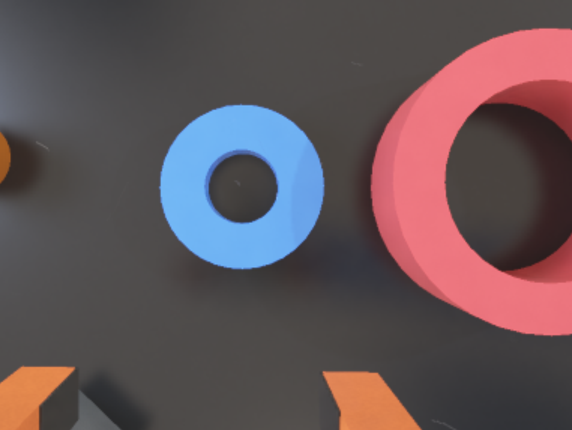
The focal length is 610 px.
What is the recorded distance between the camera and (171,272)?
0.28 meters

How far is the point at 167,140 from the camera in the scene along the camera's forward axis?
0.28 m

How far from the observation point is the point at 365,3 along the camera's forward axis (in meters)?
0.28

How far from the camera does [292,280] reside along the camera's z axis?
282 millimetres

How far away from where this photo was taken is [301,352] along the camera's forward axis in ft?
0.93

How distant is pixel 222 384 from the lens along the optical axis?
0.922 ft

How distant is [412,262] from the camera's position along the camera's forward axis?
0.808 feet

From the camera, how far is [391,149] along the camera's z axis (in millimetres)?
247
